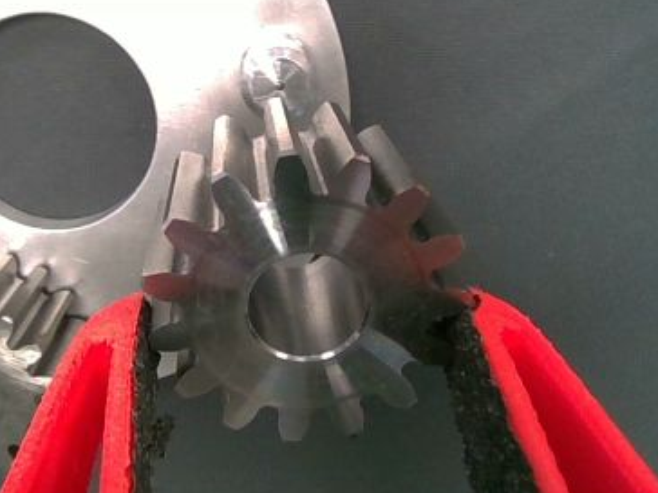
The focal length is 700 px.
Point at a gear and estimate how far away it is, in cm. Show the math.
Location: (291, 255)
Endpoints: (165, 231), (446, 315)
Size in the image = sqrt((446 - 165)^2 + (315 - 231)^2) = 293 px
True size: about 3.7 cm
Depth = focal length * true size / size in the image = 700 * 3.7 / 293 = 8.8 cm
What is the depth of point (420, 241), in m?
0.085
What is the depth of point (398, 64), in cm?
16.5
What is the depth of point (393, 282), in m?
0.086
